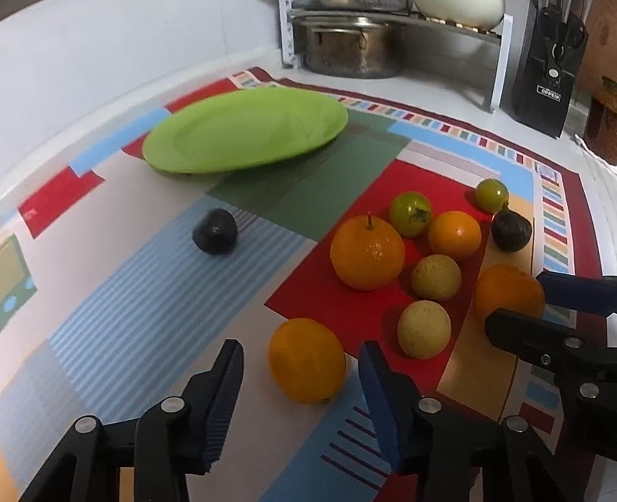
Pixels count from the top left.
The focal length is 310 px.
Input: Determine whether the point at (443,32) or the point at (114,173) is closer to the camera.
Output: point at (114,173)
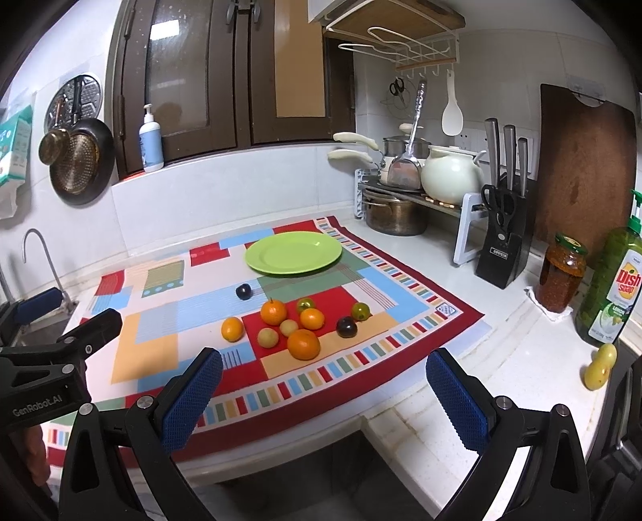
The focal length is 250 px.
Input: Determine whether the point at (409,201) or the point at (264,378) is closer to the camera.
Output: point at (264,378)
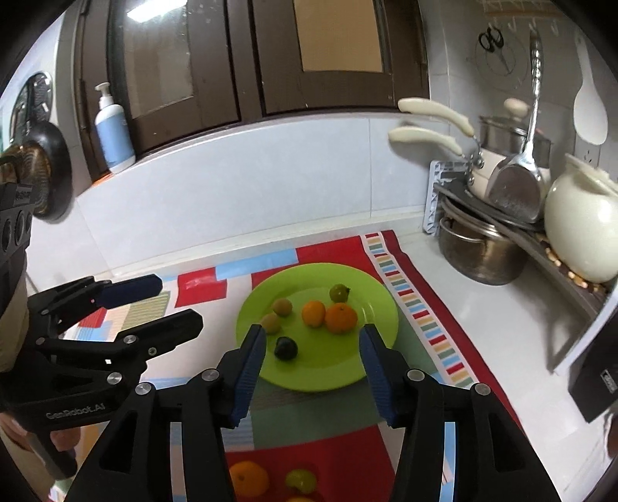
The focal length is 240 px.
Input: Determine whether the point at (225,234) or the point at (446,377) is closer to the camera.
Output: point at (446,377)
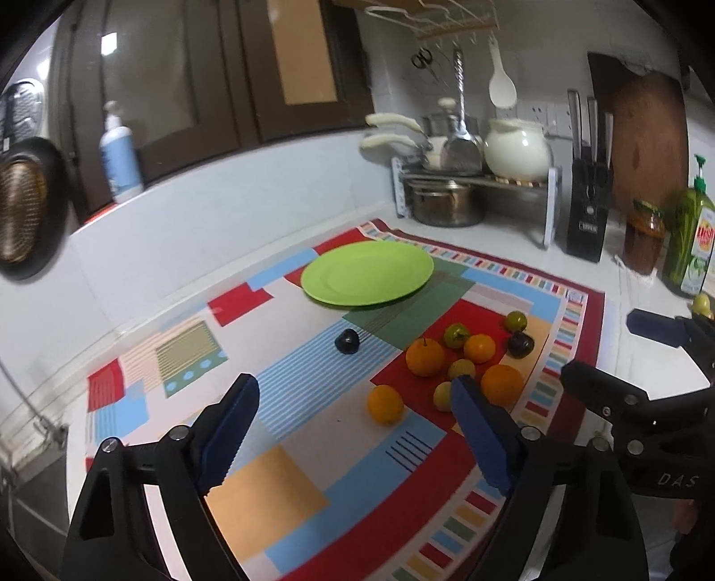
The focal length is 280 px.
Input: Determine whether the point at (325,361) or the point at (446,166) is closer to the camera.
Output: point at (325,361)
